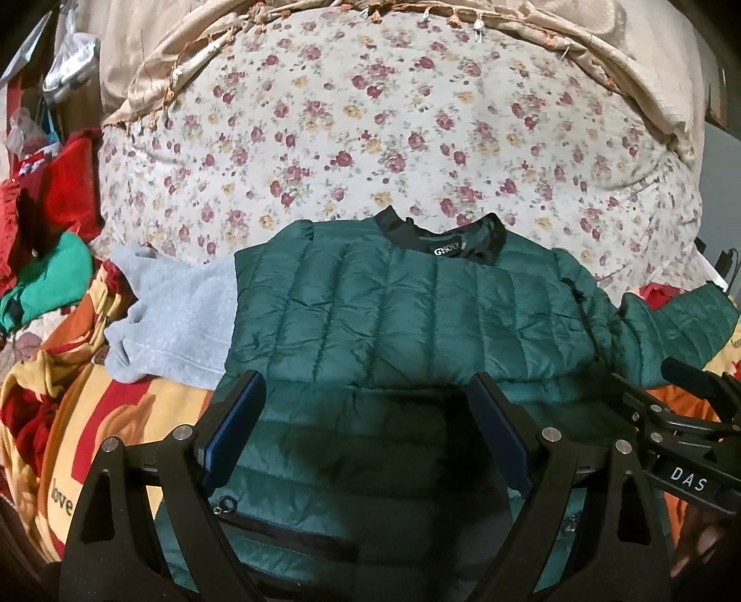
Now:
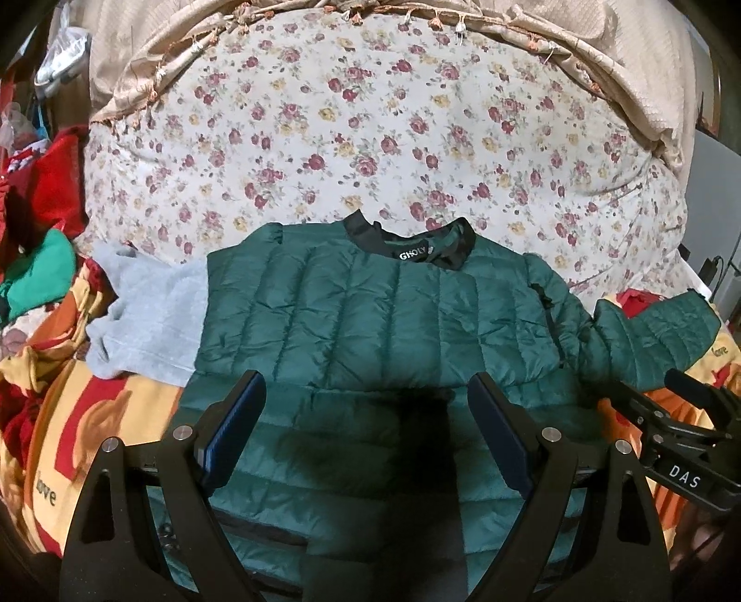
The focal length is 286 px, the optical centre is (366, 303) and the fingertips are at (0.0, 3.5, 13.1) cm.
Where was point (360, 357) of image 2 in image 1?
[403, 354]
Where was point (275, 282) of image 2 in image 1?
[310, 279]
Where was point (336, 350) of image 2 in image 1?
[379, 347]
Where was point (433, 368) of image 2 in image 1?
[477, 364]
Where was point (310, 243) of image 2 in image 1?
[342, 240]
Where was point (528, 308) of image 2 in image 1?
[561, 302]
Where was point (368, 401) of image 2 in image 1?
[414, 399]
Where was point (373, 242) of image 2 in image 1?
[407, 238]
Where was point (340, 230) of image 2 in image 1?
[372, 226]
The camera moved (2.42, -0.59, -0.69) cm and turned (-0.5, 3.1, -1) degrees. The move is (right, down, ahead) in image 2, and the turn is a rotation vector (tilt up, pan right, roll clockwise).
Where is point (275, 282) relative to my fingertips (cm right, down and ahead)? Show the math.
Same point in image 1: (310, 279)
Lens distortion: too large to triangulate
Depth ≈ 29.4 cm
Right of the camera ≈ -9.8 cm
Down from the camera ≈ -2.3 cm
Offset = (right, down, depth) − fingertips = (-9.8, -2.3, 29.4) − (0.0, 3.5, 13.1) = (-9.8, -5.8, 16.3) cm
Is that point where the fingertips would close? no
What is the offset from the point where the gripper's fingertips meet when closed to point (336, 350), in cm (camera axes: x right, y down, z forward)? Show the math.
Same point in image 1: (379, 347)
Lens distortion: small
Without the rotation = (379, 347) rotated by (0.5, -3.1, 1) degrees = (363, 344)
Disparity in x = 363 − 336 = 27 px
Pixels from centre = 363 − 366 = -3 px
Depth = (focal length × move right − pixels from centre × move ahead) / disparity = (286 × 2.42 − (-3) × (-0.69)) / 27 = (692.12 − 2.07) / 27 = 690.05 / 27 = 25.6 cm
Right of the camera = (x − centre x) × depth / focal length = (336 − 366) × 25.6 / 286 = -2.7 cm
Down from the camera = (y − centre y) × depth / focal length = (350 − 303) × 25.6 / 286 = 4.2 cm
Offset = (right, down, depth) − fingertips = (-2.7, 4.2, 25.6) − (0.0, 3.5, 13.1) = (-2.7, 0.7, 12.5) cm
Is that point where the fingertips would close? no
